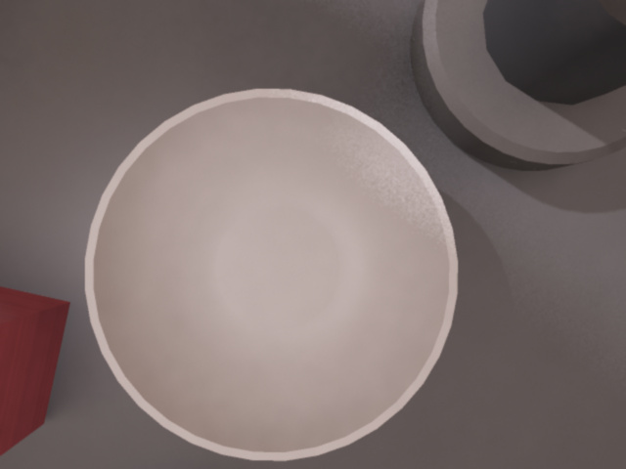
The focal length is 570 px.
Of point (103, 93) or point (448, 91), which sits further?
point (103, 93)

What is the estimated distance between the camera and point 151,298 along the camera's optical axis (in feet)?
0.75

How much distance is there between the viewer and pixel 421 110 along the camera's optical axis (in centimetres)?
24.4

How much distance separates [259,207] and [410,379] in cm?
9.3

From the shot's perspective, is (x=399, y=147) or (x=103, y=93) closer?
(x=399, y=147)

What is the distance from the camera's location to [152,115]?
0.24 m

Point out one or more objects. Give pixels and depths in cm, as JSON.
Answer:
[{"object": "bowl", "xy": [271, 275], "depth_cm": 24.1}]

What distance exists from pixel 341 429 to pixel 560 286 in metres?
0.11

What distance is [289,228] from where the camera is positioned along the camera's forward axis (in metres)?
0.24

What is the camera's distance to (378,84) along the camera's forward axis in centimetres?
24.4

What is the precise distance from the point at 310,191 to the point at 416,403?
0.10 meters

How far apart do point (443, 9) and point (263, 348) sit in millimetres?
151

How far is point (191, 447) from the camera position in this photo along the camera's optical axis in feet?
0.81

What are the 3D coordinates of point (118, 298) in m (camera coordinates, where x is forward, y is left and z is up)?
(0.216, 0.074, -0.024)

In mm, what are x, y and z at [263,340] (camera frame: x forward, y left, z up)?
(241, 21, -45)

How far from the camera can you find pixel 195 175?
0.23 meters

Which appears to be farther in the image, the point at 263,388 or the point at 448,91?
the point at 263,388

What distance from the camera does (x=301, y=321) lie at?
0.24m
